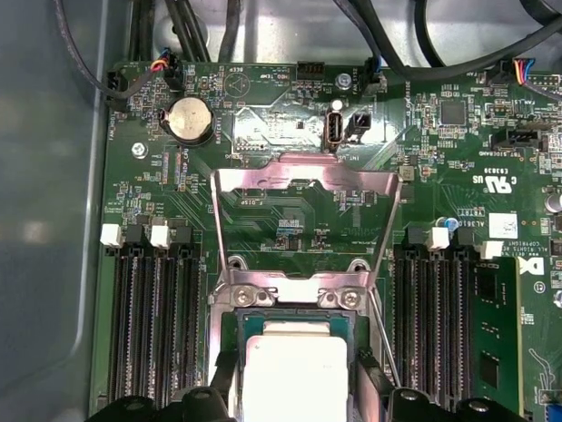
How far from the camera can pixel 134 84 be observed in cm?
15.7

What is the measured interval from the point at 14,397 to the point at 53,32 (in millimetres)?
128

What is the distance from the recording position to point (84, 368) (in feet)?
0.50

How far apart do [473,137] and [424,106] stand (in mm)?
27

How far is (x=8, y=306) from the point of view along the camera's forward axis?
0.366 ft

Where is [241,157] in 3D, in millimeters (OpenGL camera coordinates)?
(-19, 25, -168)

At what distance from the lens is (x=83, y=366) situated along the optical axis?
0.15m

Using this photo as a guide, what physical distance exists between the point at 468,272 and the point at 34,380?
6.89 inches

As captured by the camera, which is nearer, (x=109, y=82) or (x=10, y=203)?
(x=10, y=203)

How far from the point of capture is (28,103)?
12.0 cm

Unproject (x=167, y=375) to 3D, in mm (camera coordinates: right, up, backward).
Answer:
(-50, -72, -155)

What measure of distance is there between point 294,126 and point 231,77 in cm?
3.8

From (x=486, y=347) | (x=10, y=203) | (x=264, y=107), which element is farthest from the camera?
(x=264, y=107)

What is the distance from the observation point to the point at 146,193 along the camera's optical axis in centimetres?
16.5

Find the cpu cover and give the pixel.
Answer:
(306, 171)

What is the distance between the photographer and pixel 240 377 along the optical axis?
0.479 feet

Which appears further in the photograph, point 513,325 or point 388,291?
point 388,291

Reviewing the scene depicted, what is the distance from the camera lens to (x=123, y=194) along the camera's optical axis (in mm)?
165
